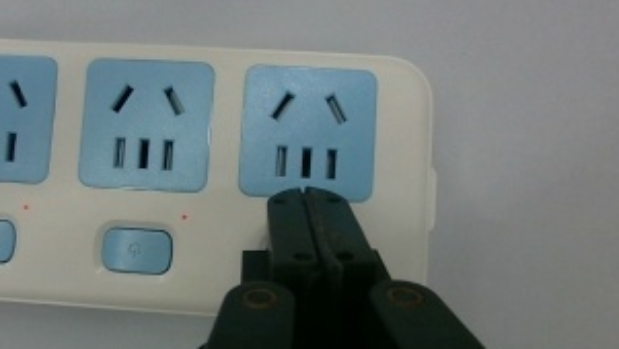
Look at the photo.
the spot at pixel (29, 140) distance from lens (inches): 4.4
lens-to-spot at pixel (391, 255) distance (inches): 4.5
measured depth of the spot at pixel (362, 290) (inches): 3.1
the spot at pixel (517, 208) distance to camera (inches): 5.8
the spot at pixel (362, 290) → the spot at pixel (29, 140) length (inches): 3.7
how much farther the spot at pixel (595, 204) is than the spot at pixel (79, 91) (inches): 1.5
